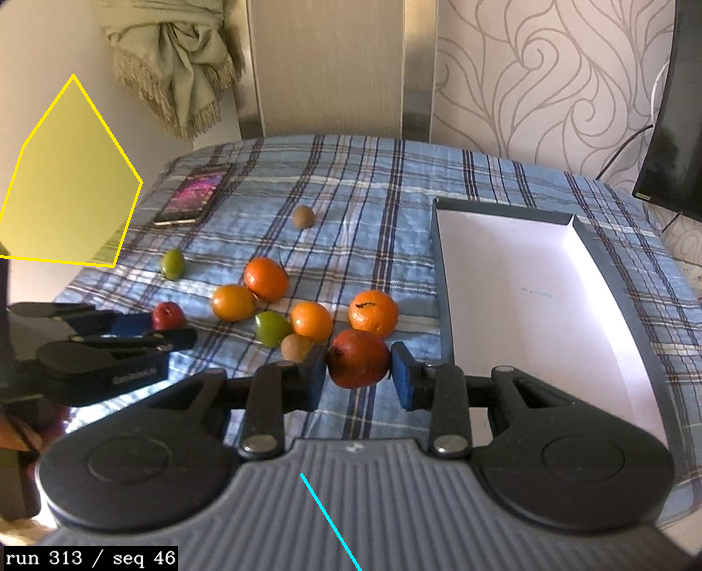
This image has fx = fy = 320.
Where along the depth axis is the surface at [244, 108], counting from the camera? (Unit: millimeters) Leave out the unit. 575
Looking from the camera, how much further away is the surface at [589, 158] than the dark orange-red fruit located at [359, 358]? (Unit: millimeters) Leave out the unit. 399
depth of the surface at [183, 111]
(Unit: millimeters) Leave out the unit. 481
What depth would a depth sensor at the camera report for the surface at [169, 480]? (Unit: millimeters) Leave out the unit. 40
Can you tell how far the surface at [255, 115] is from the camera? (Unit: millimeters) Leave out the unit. 583
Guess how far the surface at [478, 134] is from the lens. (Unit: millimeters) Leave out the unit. 576
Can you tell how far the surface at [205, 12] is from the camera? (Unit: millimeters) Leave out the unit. 387
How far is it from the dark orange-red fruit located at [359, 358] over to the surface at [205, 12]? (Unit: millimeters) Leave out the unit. 609
